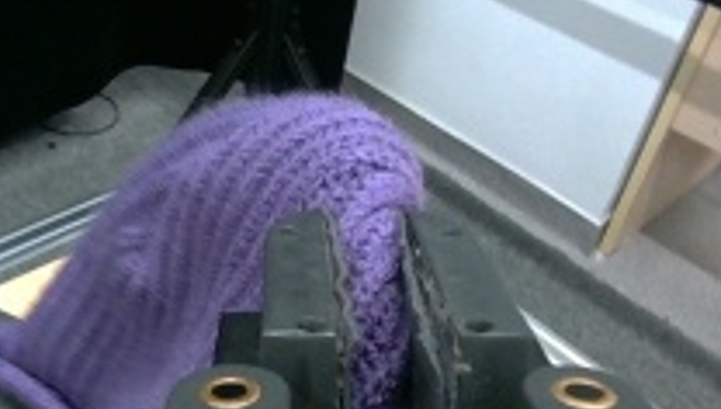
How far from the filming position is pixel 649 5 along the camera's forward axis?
132.5 cm

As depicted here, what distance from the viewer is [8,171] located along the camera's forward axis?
1582 mm

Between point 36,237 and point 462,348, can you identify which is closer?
point 462,348

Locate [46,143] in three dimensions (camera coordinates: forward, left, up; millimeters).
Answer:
(1671, 717, 139)

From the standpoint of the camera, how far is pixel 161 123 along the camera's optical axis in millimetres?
1799

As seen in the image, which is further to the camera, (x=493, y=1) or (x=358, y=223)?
(x=493, y=1)

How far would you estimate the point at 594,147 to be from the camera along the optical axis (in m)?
1.52

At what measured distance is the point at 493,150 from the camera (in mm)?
1691

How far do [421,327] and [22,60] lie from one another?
159.6 centimetres

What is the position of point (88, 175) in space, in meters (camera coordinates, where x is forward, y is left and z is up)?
(1.606, 0.595, 0.064)

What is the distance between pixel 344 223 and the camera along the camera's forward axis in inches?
4.39

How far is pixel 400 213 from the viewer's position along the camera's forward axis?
115 millimetres

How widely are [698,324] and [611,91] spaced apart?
0.48 m

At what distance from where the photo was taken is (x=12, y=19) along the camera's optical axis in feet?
4.66

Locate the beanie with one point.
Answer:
[230,240]

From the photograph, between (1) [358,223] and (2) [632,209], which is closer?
(1) [358,223]

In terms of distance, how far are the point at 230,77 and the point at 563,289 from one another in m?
0.81

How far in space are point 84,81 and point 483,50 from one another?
869 mm
